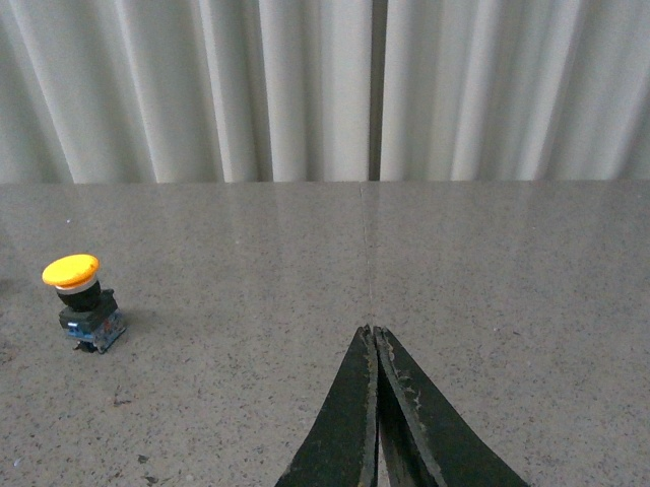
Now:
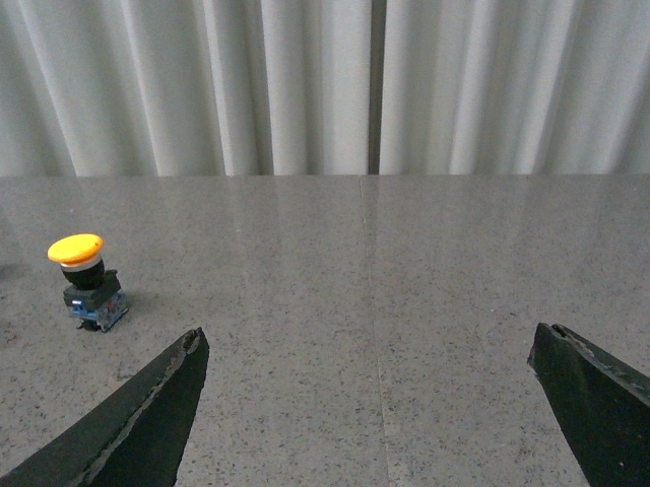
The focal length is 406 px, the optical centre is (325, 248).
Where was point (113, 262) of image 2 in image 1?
[110, 276]
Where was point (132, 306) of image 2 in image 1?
[129, 325]
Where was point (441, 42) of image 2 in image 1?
[443, 46]
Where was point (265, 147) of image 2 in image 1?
[264, 152]
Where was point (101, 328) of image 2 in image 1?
[97, 349]
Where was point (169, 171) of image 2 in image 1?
[167, 178]
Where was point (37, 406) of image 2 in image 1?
[32, 435]
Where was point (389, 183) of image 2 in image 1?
[390, 190]
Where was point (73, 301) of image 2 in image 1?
[69, 323]
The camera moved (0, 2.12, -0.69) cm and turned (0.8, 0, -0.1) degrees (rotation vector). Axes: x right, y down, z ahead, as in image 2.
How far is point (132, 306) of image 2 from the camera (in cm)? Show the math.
In image 1: (129, 325)
Lens distortion: small
Corrected for the turn = (129, 325) rotated by (-0.8, 0, 0.1) degrees = (128, 331)
Shift in y = 331 - 306 = 25 px
Pixels from centre = 331 - 248 = 83 px
Depth = (focal length * move down - pixels from centre * move ahead) / shift = (406 * 2.12 - 83 * (-0.69)) / 25 = (860.72 - (-57.27)) / 25 = 917.99 / 25 = 36.7 cm
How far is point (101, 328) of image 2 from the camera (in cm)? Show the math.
In image 1: (97, 349)
Lens distortion: small
Corrected for the turn = (97, 349) rotated by (-0.8, 0, 0.1) degrees = (96, 355)
Shift in y = 355 - 328 = 27 px
Pixels from centre = 355 - 248 = 107 px
Depth = (focal length * move down - pixels from centre * move ahead) / shift = (406 * 2.12 - 107 * (-0.69)) / 27 = (860.72 - (-73.83)) / 27 = 934.55 / 27 = 34.6 cm
